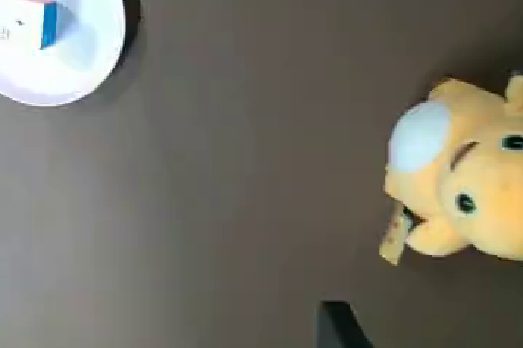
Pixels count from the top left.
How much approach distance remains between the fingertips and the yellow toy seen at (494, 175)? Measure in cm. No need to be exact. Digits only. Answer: 27
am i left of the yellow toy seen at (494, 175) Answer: Yes.
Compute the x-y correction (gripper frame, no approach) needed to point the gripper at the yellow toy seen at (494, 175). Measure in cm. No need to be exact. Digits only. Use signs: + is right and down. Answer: 24, 3
